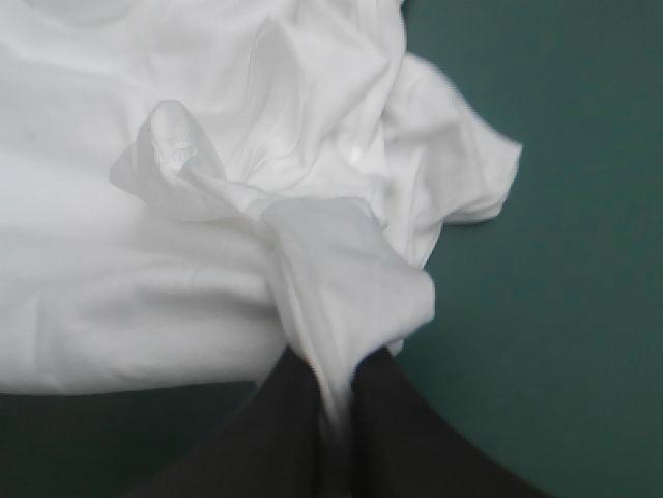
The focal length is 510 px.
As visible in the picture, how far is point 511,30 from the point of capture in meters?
0.273

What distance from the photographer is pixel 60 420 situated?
0.263 m

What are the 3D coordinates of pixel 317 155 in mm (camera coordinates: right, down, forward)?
(-7, -36, 261)

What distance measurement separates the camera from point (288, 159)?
25.9 cm

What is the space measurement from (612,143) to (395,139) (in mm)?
109

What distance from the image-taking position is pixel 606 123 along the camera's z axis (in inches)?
10.37

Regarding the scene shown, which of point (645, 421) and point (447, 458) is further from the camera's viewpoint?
point (645, 421)

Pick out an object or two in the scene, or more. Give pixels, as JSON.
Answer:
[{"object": "T-shirt", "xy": [206, 259]}]

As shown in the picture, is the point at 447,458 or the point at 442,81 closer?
the point at 447,458

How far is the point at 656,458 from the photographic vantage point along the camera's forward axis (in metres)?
0.244

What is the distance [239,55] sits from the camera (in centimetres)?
28.0

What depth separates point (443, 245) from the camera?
0.265 metres

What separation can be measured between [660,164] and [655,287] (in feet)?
0.202

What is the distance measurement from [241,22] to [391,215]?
0.133 metres

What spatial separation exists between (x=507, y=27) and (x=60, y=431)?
312mm

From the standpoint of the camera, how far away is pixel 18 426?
26.4cm

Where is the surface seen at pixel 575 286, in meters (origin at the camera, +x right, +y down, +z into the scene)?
(0.122, 0.031, 0.256)
